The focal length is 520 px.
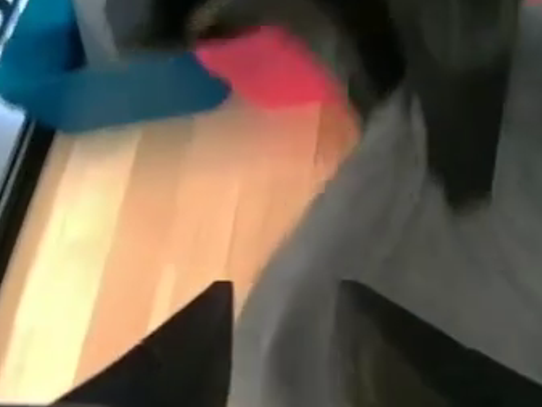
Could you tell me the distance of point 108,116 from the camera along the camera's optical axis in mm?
384

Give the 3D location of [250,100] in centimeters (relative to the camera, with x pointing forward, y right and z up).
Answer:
(32.9, -1.4, 6.4)

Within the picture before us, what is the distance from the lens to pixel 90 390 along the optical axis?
0.201 feet

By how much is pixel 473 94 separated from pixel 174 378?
96 millimetres

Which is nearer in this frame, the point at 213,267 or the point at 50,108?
the point at 213,267

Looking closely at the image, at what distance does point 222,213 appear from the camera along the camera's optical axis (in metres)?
0.315

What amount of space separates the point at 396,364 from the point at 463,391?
0.014m

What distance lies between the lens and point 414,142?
5.54 inches

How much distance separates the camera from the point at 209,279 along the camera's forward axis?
296mm

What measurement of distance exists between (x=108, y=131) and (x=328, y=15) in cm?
30.2

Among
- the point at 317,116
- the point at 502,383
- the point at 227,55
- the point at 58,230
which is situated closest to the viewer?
the point at 502,383

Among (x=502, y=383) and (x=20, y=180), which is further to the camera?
(x=20, y=180)

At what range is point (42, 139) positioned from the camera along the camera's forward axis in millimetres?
424

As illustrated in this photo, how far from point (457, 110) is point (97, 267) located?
0.902 ft

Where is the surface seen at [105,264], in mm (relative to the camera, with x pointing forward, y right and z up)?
(337, -110, -40)

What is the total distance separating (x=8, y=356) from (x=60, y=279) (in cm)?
6.1

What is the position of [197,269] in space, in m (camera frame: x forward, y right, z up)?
(0.304, -0.044, -0.039)

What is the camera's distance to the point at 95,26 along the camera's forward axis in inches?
16.59

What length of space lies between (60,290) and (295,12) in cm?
27.5

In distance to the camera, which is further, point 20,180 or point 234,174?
point 20,180

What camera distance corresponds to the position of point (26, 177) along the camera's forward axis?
0.409 metres

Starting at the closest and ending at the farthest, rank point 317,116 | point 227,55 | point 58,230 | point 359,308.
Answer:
1. point 359,308
2. point 227,55
3. point 317,116
4. point 58,230

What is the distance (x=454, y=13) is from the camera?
0.114m
